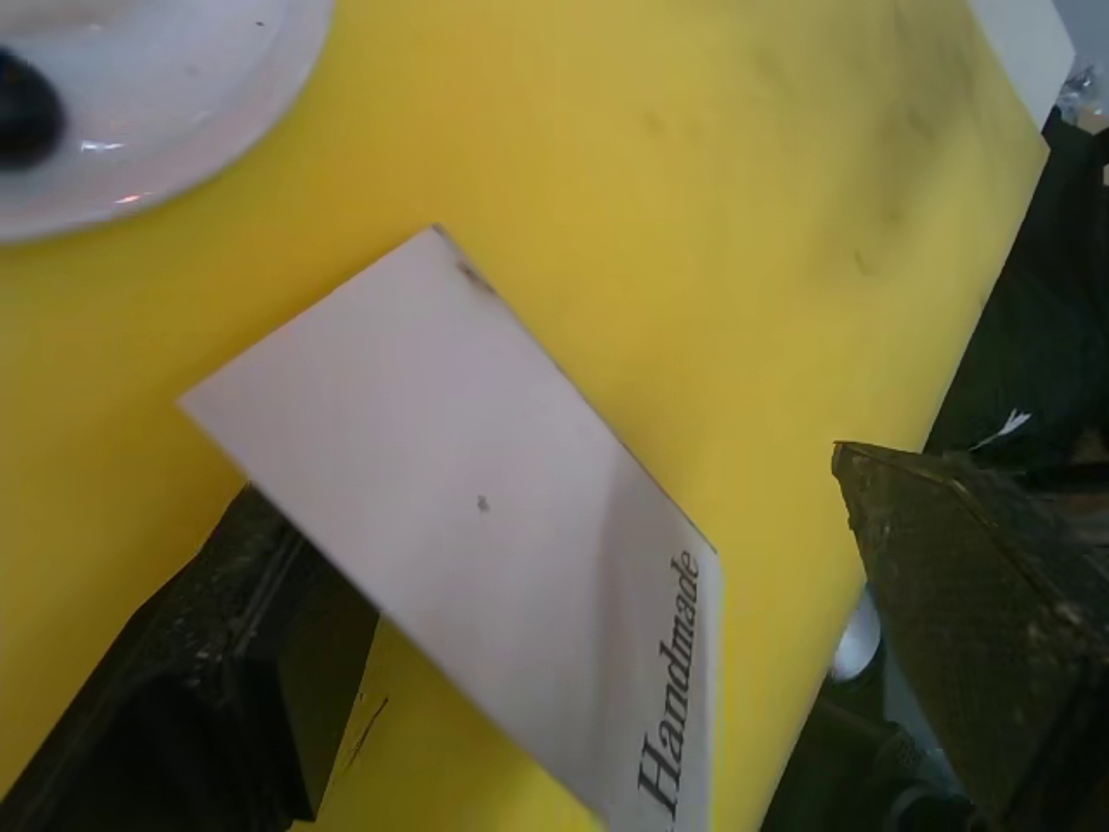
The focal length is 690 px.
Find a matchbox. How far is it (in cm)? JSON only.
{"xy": [470, 522], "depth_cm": 7.9}
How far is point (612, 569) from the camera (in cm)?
10.0
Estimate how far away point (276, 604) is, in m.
0.06
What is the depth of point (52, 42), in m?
0.09
